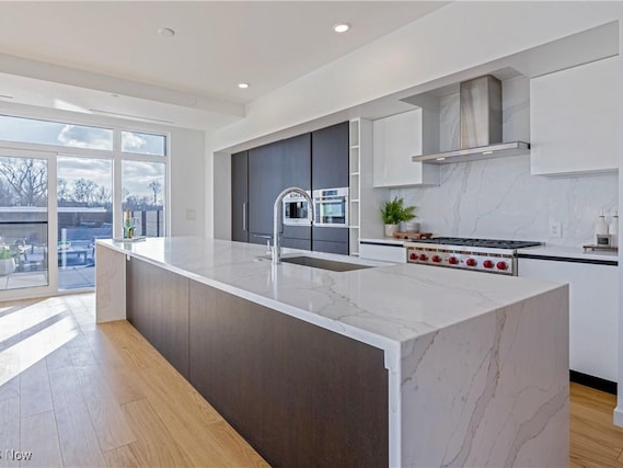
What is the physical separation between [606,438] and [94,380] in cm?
295

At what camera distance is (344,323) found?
100 cm

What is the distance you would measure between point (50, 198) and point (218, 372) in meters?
4.65

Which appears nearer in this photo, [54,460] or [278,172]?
[54,460]

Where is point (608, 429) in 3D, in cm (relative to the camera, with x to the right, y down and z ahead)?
(154, 101, 202)

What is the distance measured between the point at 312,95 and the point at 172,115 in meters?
2.24

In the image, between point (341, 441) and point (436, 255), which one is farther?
point (436, 255)

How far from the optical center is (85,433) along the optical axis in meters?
1.99

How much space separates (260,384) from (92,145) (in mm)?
5319

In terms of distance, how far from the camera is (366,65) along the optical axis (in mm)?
3524

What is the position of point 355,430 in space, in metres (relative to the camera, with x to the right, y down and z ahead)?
(0.13, 0.59, 1.18)

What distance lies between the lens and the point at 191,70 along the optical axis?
4.18m

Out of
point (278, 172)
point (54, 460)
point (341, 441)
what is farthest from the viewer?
point (278, 172)

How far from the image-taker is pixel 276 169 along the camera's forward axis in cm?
541

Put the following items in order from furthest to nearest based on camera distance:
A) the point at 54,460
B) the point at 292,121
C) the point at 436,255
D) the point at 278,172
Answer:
the point at 278,172 → the point at 292,121 → the point at 436,255 → the point at 54,460

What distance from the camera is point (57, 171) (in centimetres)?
548

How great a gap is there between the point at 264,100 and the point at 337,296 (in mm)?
4258

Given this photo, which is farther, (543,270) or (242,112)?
(242,112)

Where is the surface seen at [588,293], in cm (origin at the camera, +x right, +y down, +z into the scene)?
(173, 37, 243)

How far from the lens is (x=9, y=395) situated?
7.86ft

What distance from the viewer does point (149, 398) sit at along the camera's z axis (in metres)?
2.35

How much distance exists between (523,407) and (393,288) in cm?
55

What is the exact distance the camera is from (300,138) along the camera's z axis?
4.95 m
